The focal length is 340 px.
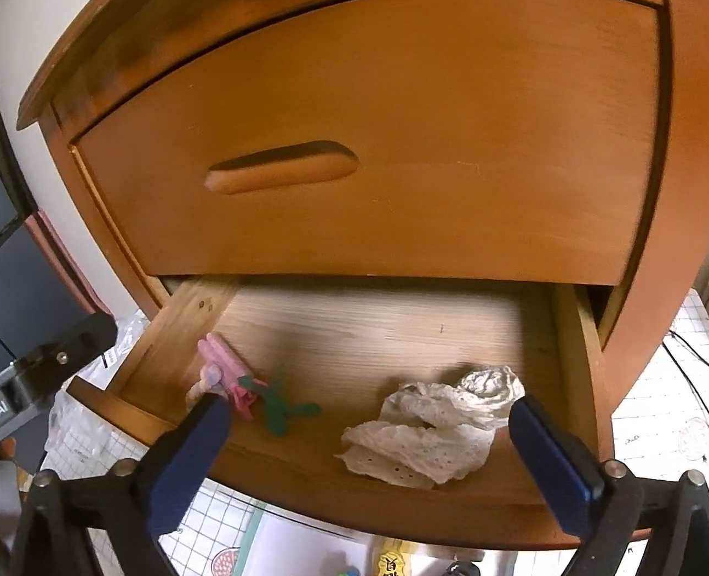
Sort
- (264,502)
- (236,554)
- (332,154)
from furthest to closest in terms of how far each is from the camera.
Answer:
(236,554) > (332,154) > (264,502)

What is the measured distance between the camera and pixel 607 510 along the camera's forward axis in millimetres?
46

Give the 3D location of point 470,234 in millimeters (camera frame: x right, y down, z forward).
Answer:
(58, -27, 161)

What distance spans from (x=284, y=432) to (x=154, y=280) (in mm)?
197

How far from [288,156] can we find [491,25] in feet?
0.394

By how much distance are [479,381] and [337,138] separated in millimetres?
168

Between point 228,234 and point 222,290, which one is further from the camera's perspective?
point 222,290

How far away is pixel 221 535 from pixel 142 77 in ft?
1.589

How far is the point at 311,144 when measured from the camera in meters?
0.159

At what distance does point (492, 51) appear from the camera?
99 mm

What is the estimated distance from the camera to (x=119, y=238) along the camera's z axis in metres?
0.253

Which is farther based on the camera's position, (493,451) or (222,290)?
(222,290)

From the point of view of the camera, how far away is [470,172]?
13.9 centimetres

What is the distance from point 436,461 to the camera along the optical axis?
6.84 inches

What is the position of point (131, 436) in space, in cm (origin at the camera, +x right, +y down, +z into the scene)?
(-12.8, 8.3, 14.8)

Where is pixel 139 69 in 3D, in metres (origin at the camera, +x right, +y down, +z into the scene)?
(-0.126, -0.128, 0.136)

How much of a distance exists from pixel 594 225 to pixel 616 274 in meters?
0.037

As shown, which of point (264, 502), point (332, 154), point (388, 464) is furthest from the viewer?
point (388, 464)

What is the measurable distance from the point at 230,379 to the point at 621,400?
12.96 inches

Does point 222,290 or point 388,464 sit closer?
point 388,464

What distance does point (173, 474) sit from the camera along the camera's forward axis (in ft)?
0.223

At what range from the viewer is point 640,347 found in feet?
0.527

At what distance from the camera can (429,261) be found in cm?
18.1
